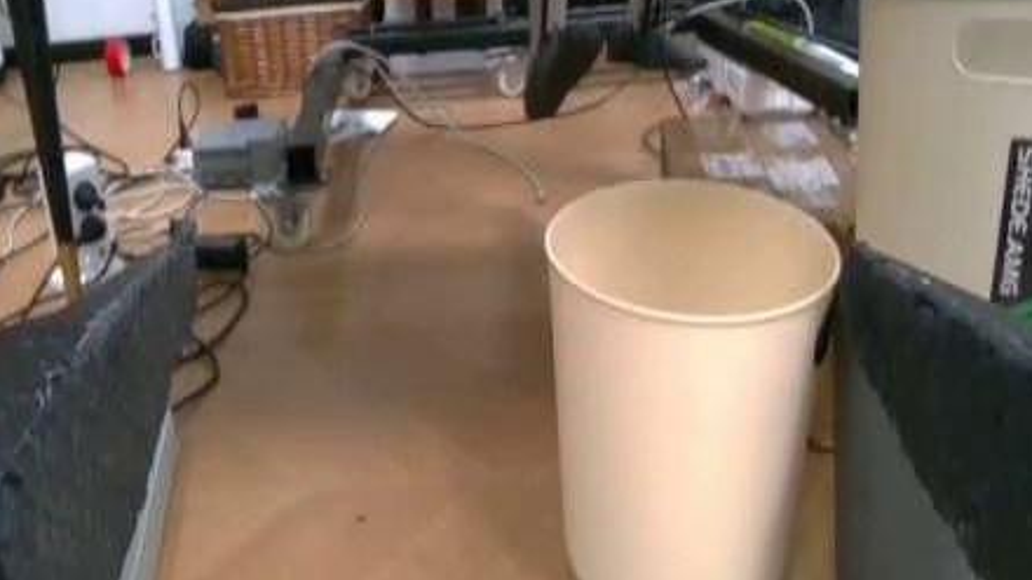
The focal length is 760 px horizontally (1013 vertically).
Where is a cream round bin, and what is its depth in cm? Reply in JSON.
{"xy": [688, 282], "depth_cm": 70.2}
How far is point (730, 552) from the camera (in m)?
0.568
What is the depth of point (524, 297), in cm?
113.4
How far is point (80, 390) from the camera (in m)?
0.082
